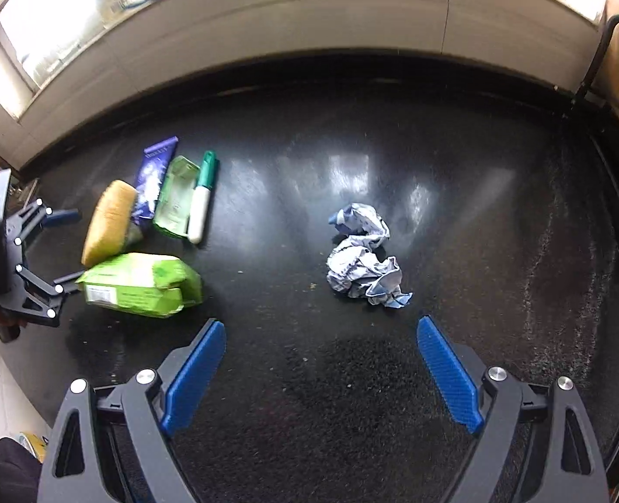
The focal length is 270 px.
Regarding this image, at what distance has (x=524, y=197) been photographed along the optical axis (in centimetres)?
18.7

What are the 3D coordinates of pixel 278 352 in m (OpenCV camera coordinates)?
(-0.022, 0.071, 0.178)

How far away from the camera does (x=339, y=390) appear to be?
0.16 meters

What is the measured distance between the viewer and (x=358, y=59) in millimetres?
249

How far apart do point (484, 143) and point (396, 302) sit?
19.7 centimetres

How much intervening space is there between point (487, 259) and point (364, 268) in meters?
0.11

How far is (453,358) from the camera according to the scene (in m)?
0.08

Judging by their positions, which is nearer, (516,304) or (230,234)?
(516,304)

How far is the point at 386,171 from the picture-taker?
0.22 m

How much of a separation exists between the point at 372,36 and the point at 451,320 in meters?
0.30

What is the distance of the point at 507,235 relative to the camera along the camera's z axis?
0.586ft

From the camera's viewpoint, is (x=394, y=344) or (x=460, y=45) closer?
(x=394, y=344)

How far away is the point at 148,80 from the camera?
0.29 metres

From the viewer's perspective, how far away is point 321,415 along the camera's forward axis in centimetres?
15.7

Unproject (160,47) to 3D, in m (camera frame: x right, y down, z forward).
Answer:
(-0.206, -0.274, 0.239)

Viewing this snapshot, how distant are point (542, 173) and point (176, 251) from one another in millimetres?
374

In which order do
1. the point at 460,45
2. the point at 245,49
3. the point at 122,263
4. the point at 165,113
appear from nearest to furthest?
the point at 122,263, the point at 460,45, the point at 245,49, the point at 165,113

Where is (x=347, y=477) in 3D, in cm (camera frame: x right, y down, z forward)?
(2.4, 15.7, 13.6)

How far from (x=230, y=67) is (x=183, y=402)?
1.161ft

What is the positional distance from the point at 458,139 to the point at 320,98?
15.8cm

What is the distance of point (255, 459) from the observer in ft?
0.49

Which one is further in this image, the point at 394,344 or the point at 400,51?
the point at 400,51

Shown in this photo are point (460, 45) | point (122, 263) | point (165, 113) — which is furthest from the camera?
point (165, 113)
